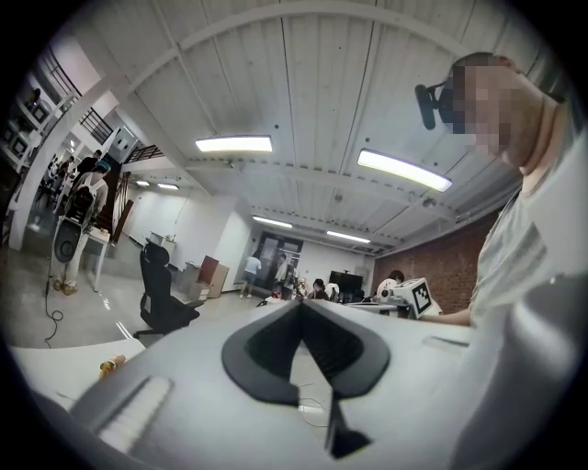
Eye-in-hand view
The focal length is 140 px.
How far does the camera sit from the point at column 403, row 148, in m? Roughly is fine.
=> 1.37 m.
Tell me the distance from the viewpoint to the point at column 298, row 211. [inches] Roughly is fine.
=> 159 in.
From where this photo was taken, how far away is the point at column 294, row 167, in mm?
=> 2317 mm.
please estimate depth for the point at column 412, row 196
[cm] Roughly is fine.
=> 202 cm.
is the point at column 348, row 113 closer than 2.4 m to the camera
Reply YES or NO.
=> YES.
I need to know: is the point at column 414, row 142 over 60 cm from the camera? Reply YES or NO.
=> YES.
